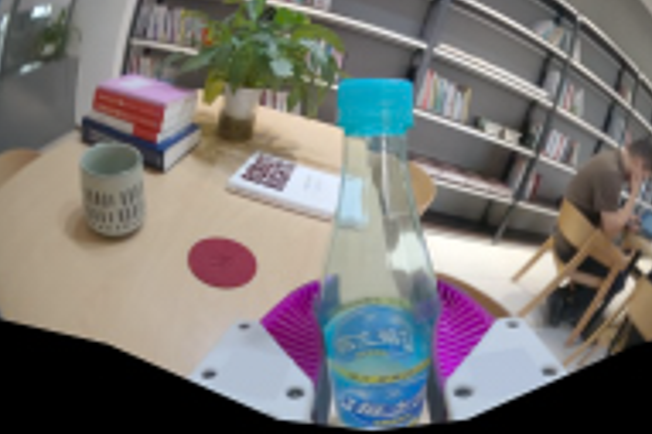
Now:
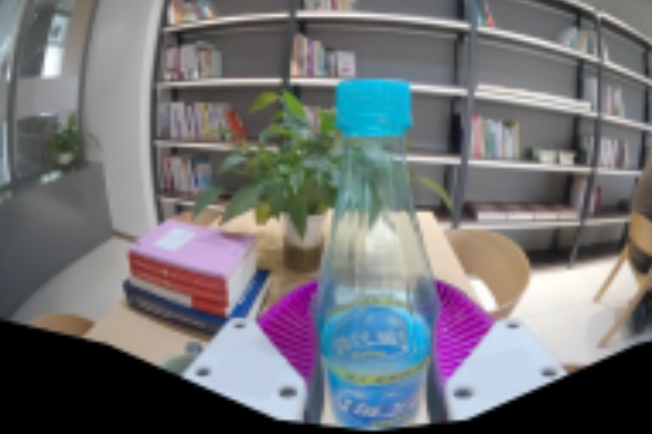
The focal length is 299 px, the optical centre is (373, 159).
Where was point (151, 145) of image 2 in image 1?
[127, 43]
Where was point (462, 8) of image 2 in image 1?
out of view
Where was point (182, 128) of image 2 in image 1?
[159, 29]
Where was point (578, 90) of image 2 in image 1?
[540, 79]
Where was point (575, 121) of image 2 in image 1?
[529, 106]
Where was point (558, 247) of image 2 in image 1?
[487, 221]
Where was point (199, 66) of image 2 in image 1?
out of view
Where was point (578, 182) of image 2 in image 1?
[519, 163]
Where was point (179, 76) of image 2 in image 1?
out of view
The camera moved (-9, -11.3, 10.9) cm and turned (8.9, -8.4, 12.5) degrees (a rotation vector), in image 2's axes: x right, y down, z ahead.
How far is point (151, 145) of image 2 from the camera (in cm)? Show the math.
Match in image 1: (127, 43)
Lens distortion: too large to triangulate
Estimated depth ≈ 175.8 cm
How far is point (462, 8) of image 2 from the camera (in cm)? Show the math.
Match in image 1: out of view, so can't triangulate
Estimated depth ≈ 182.6 cm
